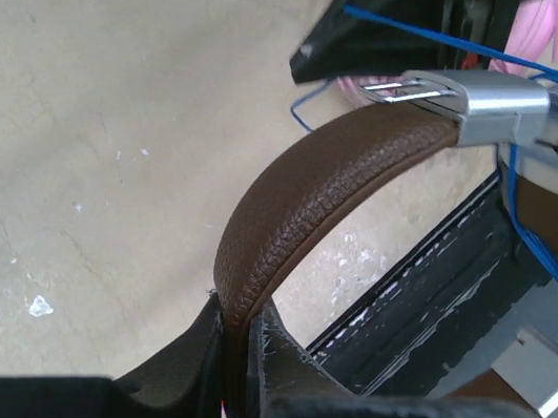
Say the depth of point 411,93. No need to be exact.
12 centimetres
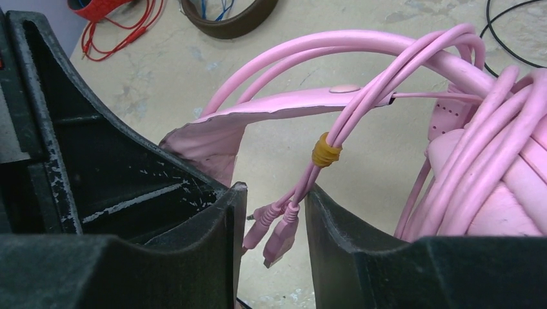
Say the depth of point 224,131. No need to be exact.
14 centimetres
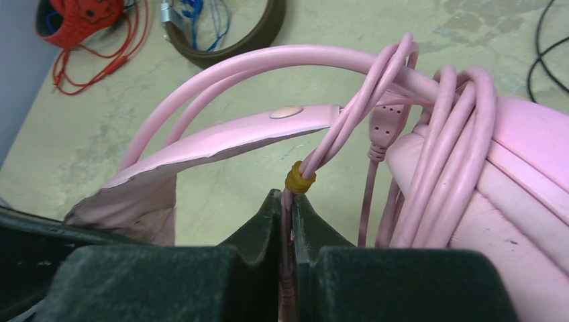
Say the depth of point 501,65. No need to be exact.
25 centimetres
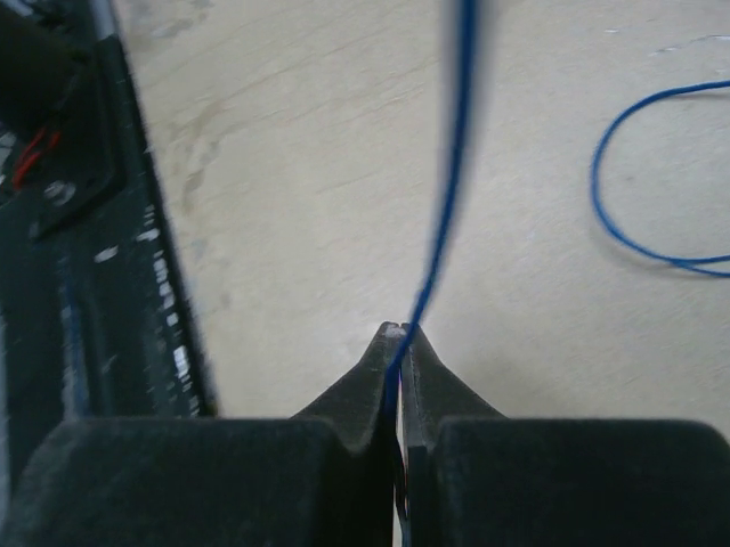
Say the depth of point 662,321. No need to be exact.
15 centimetres
